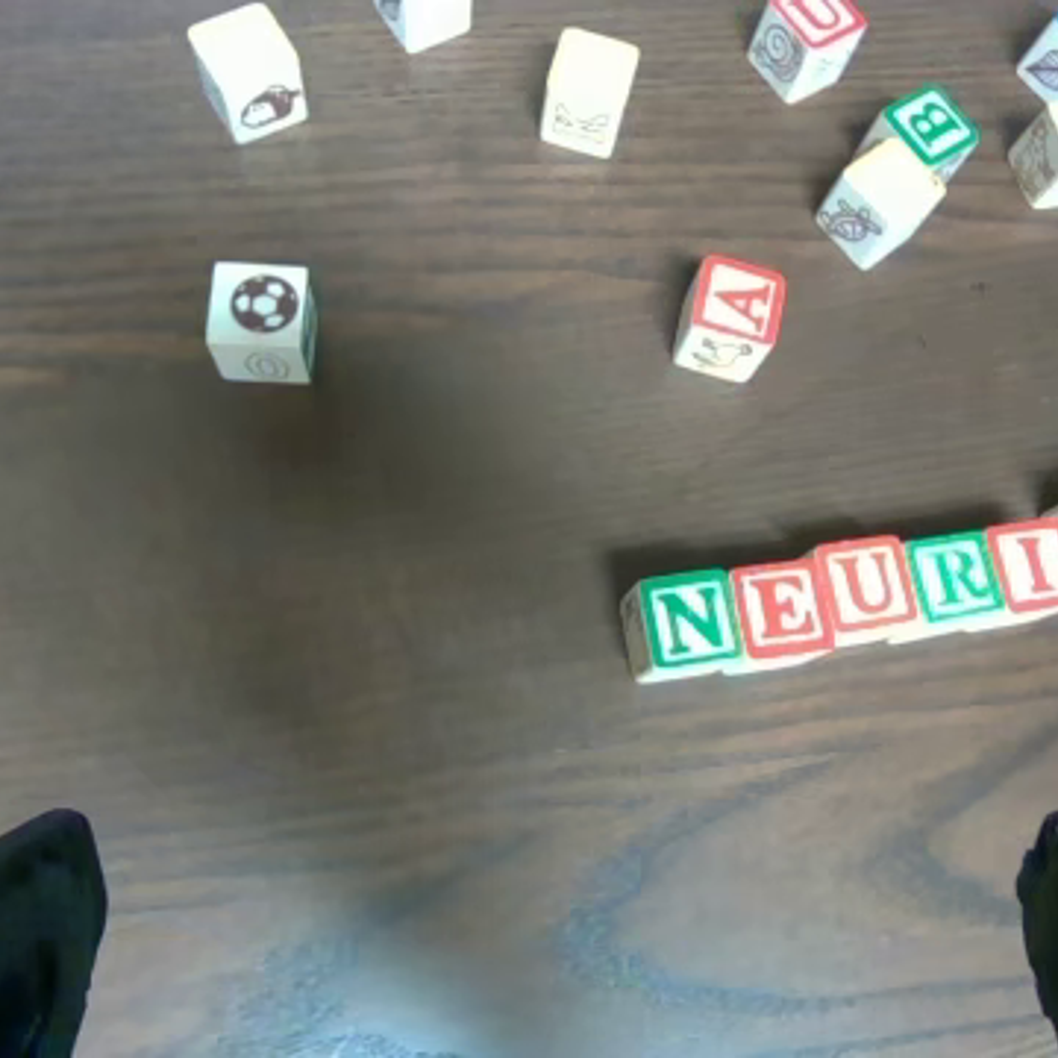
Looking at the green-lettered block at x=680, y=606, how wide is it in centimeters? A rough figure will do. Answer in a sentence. I'd estimate 3 centimetres.
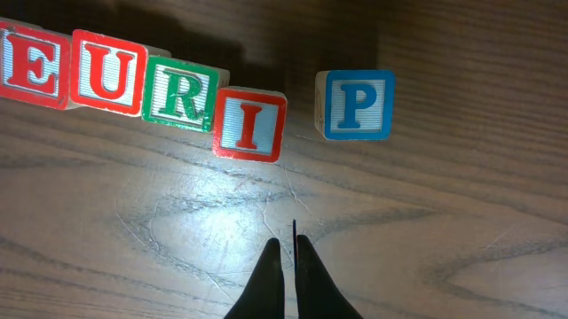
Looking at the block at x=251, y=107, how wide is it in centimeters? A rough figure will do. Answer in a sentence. I'd estimate 3 centimetres.
